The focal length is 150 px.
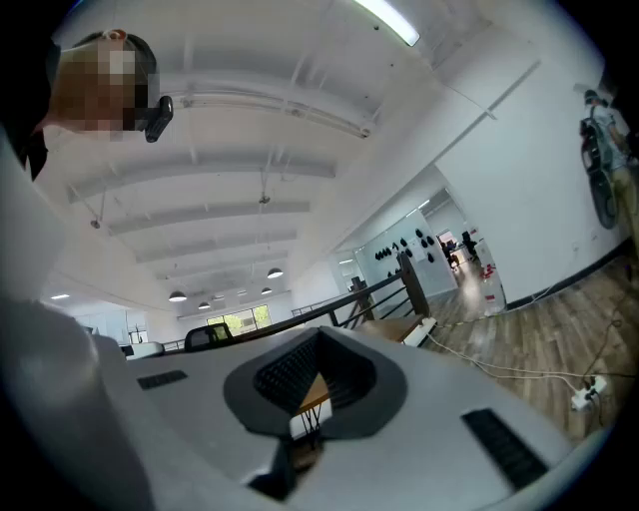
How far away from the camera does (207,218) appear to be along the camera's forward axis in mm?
2931

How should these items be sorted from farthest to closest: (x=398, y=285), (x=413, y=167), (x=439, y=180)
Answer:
(x=398, y=285), (x=439, y=180), (x=413, y=167)

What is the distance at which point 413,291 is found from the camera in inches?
80.79

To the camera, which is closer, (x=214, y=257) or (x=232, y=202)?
(x=232, y=202)

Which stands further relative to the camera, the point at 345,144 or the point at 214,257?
the point at 214,257

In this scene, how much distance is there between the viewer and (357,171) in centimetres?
265.6

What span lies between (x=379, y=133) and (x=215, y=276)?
22.193ft

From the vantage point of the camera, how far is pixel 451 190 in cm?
261.0

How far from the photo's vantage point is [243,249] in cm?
474.3

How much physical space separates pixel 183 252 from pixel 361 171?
16.829ft

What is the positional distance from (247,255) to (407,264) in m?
5.049

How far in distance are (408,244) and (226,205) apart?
15.962 feet

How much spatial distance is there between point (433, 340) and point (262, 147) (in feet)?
12.627

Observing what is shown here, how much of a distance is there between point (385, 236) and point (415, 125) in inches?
130.97

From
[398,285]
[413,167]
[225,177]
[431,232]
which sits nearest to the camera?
[413,167]

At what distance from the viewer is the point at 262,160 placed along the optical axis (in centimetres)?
238.4

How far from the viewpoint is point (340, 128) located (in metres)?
1.993

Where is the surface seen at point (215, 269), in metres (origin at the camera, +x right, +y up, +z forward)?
(-3.811, -0.635, 4.762)

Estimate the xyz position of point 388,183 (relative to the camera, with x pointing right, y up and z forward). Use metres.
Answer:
(1.098, 1.116, 2.165)

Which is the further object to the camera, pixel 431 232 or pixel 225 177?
pixel 431 232

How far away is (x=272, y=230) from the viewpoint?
4.689m

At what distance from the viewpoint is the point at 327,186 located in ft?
11.560

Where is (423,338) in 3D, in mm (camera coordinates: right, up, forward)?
(1353, -1134, 1577)
